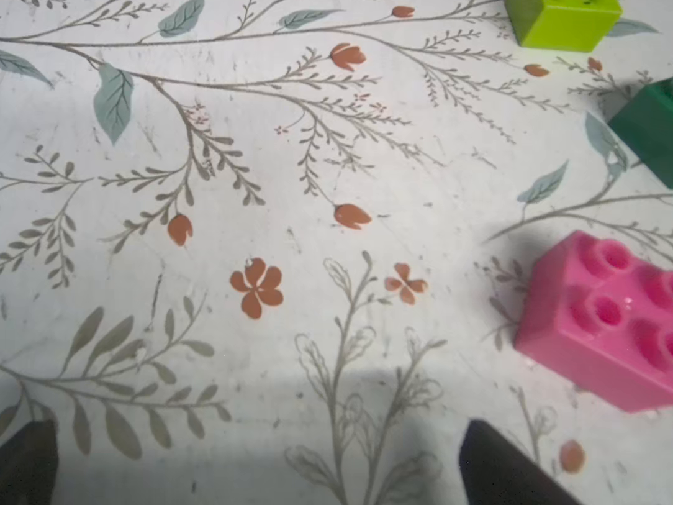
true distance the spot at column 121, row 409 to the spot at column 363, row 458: 0.063 metres
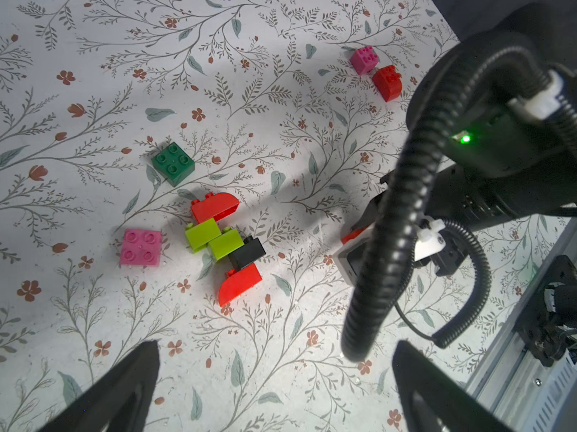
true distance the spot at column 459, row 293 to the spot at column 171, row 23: 0.539 metres
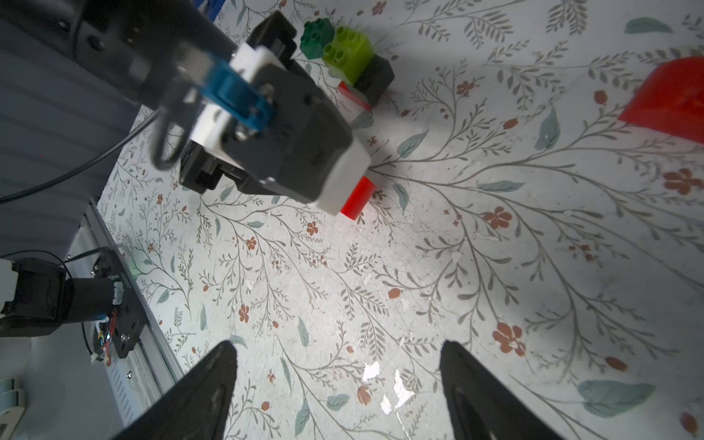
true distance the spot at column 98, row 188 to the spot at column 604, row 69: 0.856 metres
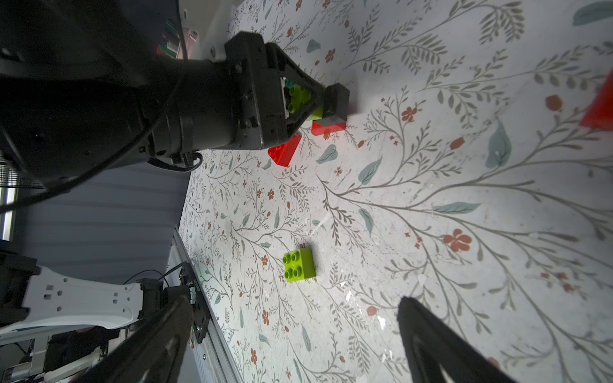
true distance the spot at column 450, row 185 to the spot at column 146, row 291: 0.559 metres
